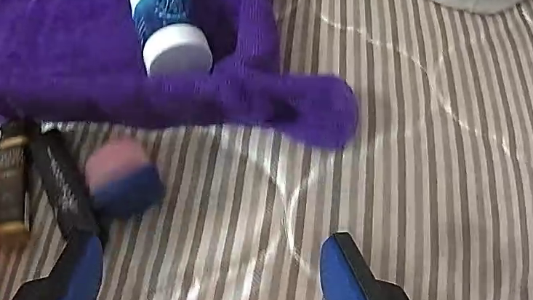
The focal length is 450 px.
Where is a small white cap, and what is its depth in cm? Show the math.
Pixel: (175, 49)
Edge pixels: (143, 51), (209, 47)
Size in the image = sqrt((209 - 143)^2 + (51 - 47)^2) = 66 px
Actual size ≈ 3.4 cm
Distance = focal length * actual size / size in the image = 450 * 3.4 / 66 = 23.2 cm
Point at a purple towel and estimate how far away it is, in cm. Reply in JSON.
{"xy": [50, 49], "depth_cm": 29.5}
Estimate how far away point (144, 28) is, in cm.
24.2
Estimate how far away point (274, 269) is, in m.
0.193
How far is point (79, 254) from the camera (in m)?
0.104
